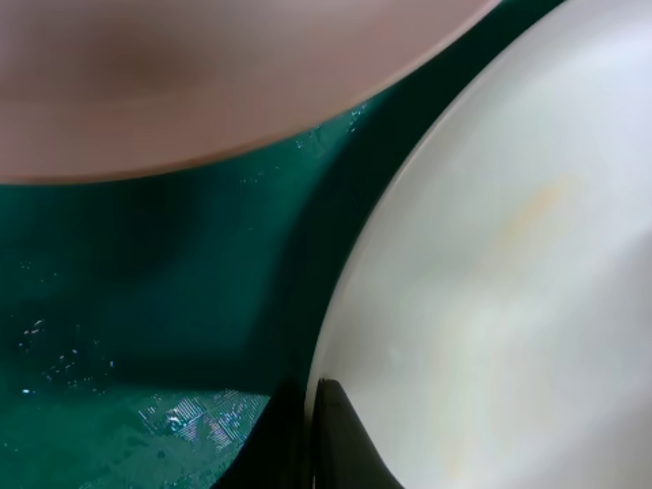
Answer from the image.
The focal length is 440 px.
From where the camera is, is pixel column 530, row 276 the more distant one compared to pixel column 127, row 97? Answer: yes
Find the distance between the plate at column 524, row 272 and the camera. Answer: ~10.6 cm
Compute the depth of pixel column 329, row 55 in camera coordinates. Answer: ~7.9 cm
